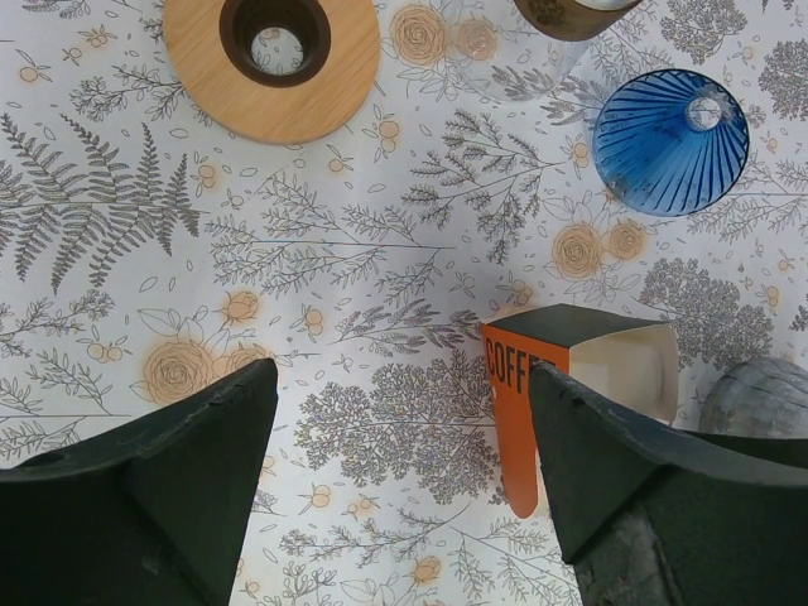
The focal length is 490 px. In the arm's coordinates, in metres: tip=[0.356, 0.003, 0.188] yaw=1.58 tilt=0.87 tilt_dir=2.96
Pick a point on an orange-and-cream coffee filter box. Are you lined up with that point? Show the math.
Orange-and-cream coffee filter box: pixel (594, 366)
Going straight down, the gripper lands at: (342, 331)
Error right in the picture ~ 0.104 m
Error up in the picture ~ -0.009 m
Picture right, in the arm's axes = (cos(yaw), sin(yaw)) = (cos(1.58), sin(1.58)) = (-0.009, 1.000)
Picture up, in the arm's axes = (-sin(yaw), cos(yaw)) = (-1.000, -0.009)
Move = error right * picture right + error up * picture up = 0.104 * (-0.009, 1.000) + (-0.009) * (-1.000, -0.009) = (0.008, 0.104) m
Goal = tip + move = (0.356, 0.003) + (0.008, 0.104) = (0.364, 0.107) m
Distance to move = sqrt(0.008**2 + 0.104**2) = 0.104 m
Lined up (within 0.02 m)? 0.104 >= 0.02, so no
